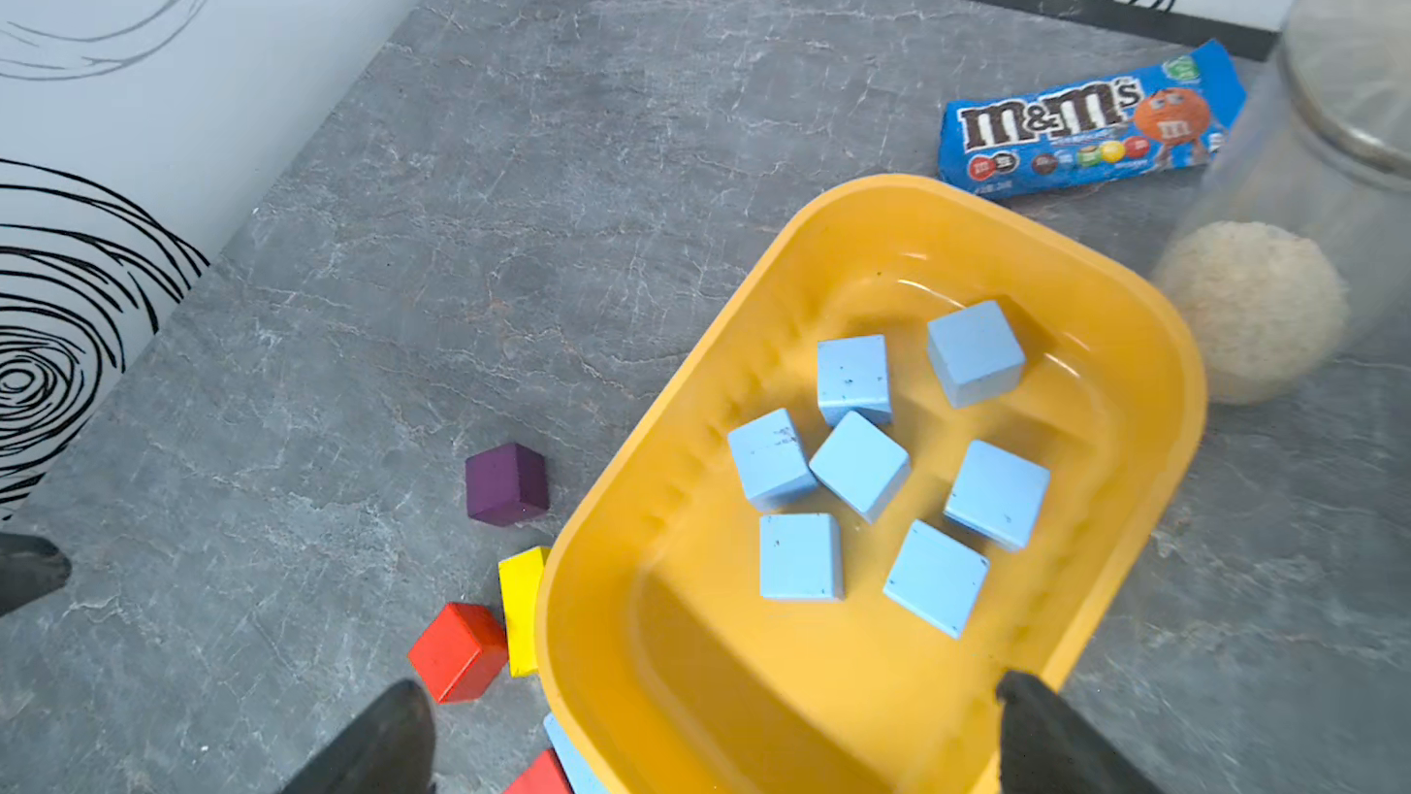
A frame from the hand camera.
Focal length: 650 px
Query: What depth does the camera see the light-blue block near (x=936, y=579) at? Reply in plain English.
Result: Along the camera's viewing axis, the light-blue block near (x=936, y=579) is 24.4 cm out.
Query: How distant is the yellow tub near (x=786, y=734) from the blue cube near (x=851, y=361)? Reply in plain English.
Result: The 3D distance between the blue cube near (x=851, y=361) and the yellow tub near (x=786, y=734) comes to 14.6 cm.
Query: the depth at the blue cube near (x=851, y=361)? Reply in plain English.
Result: The blue cube near (x=851, y=361) is at a depth of 28.6 cm.
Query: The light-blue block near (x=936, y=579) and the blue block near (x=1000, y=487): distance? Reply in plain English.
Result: The Euclidean distance from the light-blue block near (x=936, y=579) to the blue block near (x=1000, y=487) measures 4.1 cm.
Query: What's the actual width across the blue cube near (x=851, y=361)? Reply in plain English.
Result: Edge to edge, the blue cube near (x=851, y=361) spans 3.0 cm.
